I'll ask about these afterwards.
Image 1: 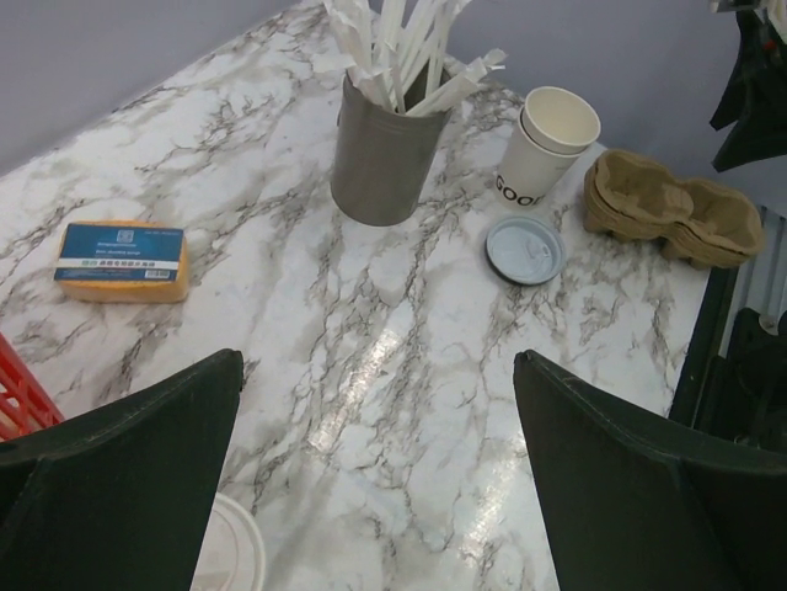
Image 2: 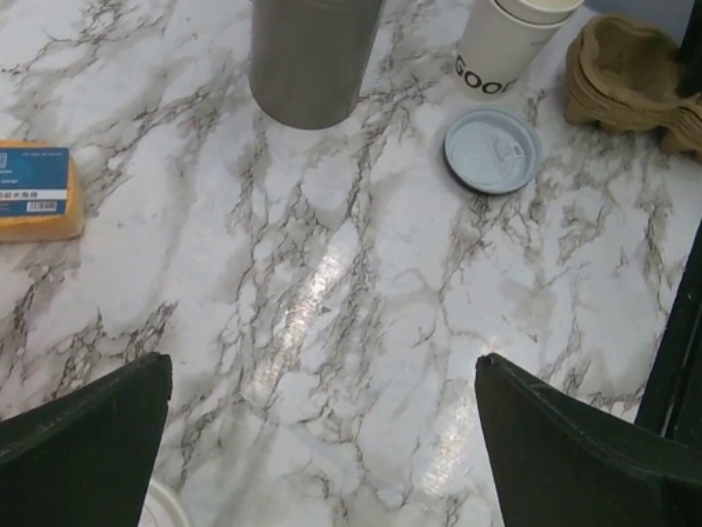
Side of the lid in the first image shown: right.
